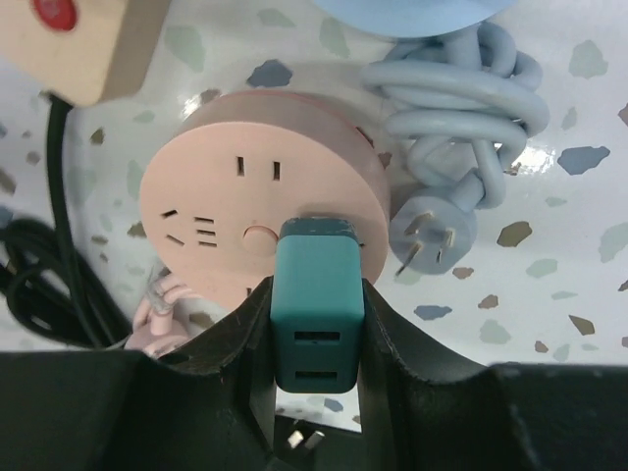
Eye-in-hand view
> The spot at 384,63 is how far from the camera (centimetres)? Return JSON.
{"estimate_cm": 11.8}
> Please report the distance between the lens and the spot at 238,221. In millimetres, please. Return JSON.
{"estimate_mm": 149}
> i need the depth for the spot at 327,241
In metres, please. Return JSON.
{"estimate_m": 0.123}
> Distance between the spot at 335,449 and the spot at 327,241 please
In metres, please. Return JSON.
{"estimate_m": 0.232}
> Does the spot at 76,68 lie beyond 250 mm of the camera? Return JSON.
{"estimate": false}
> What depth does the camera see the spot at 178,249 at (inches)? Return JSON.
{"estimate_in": 6.4}
